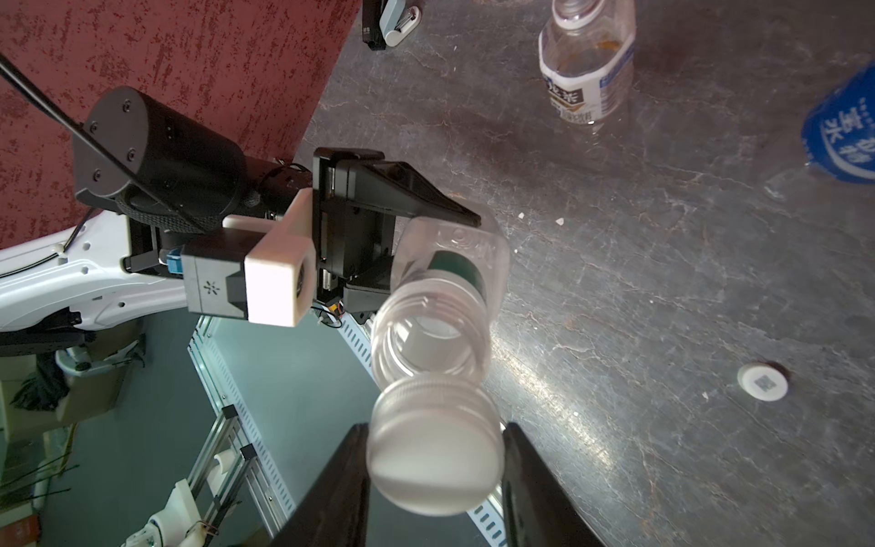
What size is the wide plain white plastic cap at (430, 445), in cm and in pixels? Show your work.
True size ≈ 3.6 cm
Opposite edges: (368, 445), (503, 445)
Size in the image = 503 - 368 = 135 px
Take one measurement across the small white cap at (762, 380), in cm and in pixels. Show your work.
True size ≈ 3.0 cm
Opposite edges: (755, 397), (770, 366)
Size in the image = √((770 - 755)² + (397 - 366)²) = 34 px
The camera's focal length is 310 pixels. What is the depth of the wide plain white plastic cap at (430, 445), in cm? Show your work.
Depth = focal length · true size / size in the image = 310 · 3.6 / 135 = 8.3 cm
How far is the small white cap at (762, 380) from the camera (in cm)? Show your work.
Depth = focal length · true size / size in the image = 310 · 3.0 / 34 = 27.4 cm
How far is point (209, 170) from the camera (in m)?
0.190
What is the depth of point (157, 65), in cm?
46.4
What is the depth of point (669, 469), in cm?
32.0
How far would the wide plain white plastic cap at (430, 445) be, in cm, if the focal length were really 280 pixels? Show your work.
Depth = focal length · true size / size in the image = 280 · 3.6 / 135 = 7.5 cm
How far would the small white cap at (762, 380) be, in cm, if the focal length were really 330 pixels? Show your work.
Depth = focal length · true size / size in the image = 330 · 3.0 / 34 = 29.1 cm
